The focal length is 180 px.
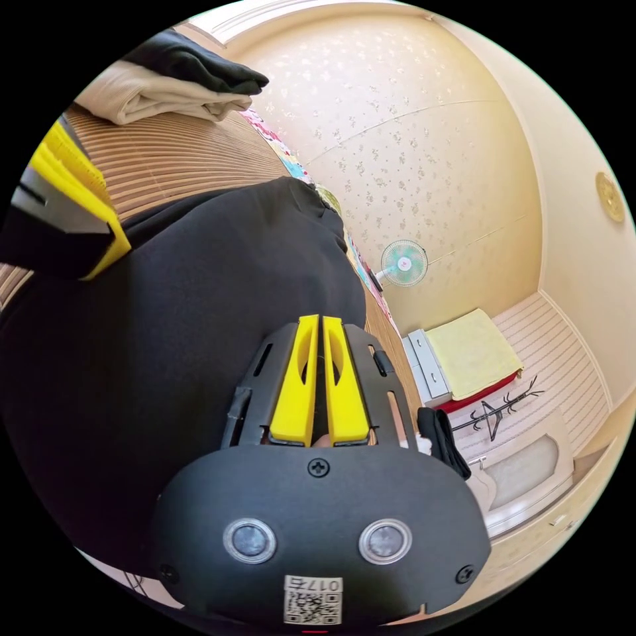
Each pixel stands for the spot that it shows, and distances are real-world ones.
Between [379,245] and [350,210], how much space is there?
51.0 cm

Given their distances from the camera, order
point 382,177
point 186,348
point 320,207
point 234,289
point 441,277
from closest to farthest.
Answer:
point 186,348, point 234,289, point 320,207, point 382,177, point 441,277

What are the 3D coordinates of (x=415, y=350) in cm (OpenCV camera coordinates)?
(160.5, 35.8, 279.1)

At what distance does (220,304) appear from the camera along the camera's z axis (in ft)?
0.316

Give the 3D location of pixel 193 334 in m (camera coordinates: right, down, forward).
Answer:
(-0.059, 0.002, 0.076)

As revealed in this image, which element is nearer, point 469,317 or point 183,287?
point 183,287

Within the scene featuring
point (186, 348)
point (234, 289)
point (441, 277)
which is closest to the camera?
point (186, 348)

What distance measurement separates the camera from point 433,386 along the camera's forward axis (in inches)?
87.27

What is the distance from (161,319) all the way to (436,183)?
2346mm

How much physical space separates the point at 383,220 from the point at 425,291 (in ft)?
4.078

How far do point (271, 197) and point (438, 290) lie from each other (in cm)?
279.9

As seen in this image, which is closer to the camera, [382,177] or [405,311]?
[382,177]

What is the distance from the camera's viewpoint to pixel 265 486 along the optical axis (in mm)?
40

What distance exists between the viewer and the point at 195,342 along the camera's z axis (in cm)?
7.6

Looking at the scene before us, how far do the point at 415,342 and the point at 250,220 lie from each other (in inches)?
129.38

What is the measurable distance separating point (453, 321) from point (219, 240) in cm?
363.0

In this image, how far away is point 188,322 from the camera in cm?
7.5

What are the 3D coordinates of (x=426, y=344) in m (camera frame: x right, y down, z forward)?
(1.794, 0.251, 2.762)

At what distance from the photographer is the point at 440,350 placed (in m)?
2.562

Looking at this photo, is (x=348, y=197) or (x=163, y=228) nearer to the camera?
(x=163, y=228)

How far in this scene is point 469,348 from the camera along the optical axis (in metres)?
2.263

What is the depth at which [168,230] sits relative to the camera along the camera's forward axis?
2.90 inches

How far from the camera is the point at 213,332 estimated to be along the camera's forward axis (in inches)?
3.45
